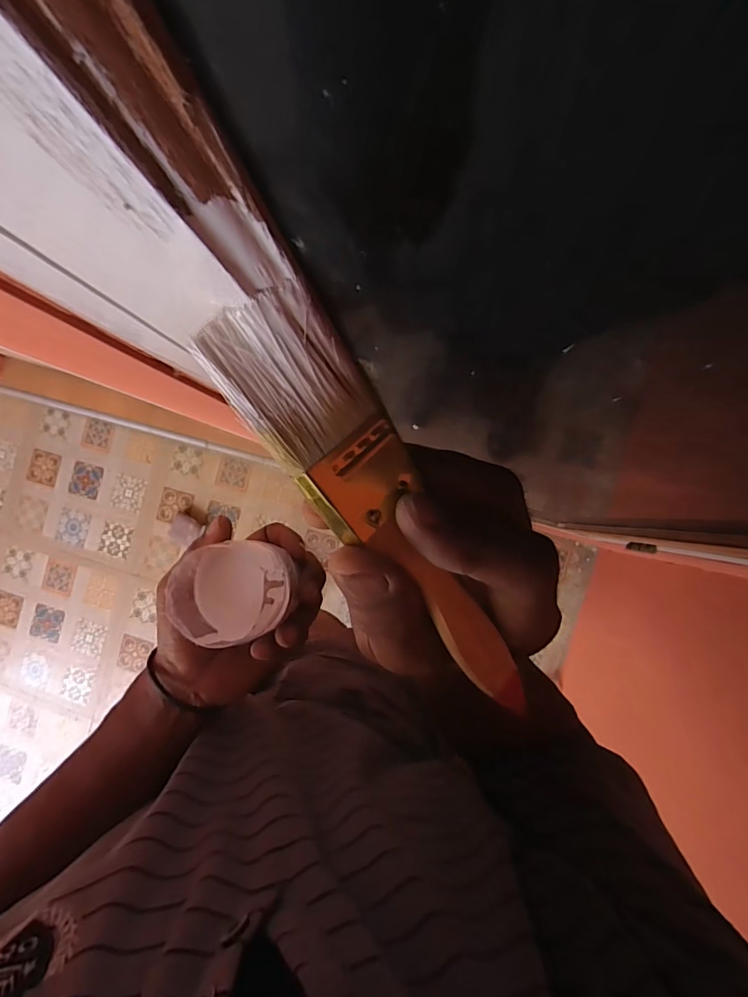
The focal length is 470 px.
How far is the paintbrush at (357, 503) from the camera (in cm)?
14.7
